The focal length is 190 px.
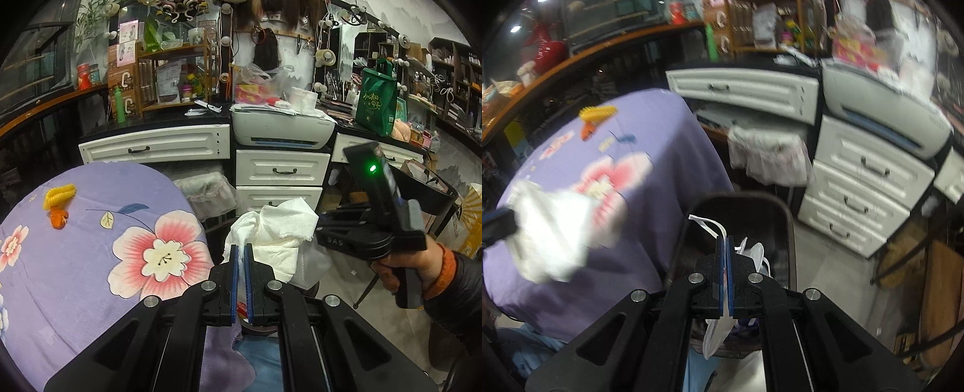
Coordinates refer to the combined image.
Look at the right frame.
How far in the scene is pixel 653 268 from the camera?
0.793 ft

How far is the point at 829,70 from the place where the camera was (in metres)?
0.339

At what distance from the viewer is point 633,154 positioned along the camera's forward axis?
23.8 centimetres

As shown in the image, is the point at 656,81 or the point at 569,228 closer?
the point at 569,228

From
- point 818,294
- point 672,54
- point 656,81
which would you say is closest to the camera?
point 818,294

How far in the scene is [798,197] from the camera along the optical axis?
764 millimetres

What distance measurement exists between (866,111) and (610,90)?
2215mm

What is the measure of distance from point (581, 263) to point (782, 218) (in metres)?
0.338

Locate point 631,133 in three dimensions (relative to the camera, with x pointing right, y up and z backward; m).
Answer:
(-0.164, 0.109, -0.289)

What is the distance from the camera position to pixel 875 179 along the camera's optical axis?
0.452 meters

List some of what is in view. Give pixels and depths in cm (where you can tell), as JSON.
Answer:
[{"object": "dark bin", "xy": [786, 211], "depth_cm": 33.9}, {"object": "white face mask", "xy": [720, 332]}]

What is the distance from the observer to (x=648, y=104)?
0.395 m

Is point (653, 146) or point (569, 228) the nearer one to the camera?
point (569, 228)

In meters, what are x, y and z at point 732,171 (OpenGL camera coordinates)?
(0.048, 0.116, -0.913)

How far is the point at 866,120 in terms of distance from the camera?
0.365m

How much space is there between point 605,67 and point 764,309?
8.515ft

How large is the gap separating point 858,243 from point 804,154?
0.477m

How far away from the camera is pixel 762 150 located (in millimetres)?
683
